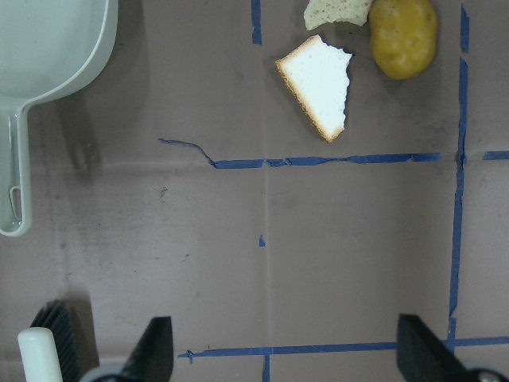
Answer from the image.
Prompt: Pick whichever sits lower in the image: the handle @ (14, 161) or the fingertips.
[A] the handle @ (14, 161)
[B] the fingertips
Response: B

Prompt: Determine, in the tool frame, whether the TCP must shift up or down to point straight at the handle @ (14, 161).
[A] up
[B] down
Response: A

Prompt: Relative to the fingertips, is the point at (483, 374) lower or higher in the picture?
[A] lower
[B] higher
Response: A

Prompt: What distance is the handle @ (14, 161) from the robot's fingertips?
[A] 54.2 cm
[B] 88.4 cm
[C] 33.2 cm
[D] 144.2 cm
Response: C

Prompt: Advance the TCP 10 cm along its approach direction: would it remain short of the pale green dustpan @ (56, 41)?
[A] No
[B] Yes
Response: B

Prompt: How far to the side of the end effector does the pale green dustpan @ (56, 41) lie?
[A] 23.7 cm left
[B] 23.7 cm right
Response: A

